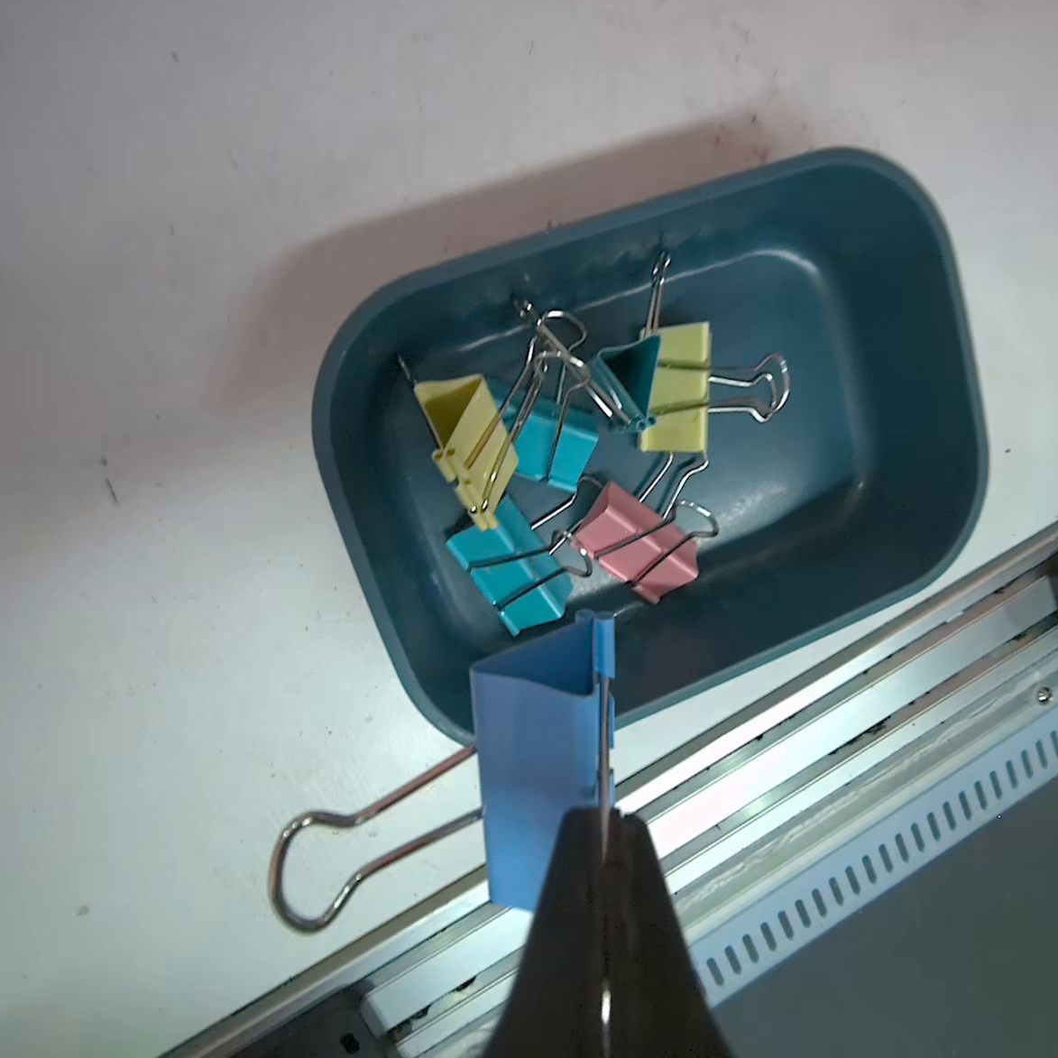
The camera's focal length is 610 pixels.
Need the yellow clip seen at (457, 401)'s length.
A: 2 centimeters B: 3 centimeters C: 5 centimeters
C: 5 centimeters
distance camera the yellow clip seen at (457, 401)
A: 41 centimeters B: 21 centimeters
B: 21 centimeters
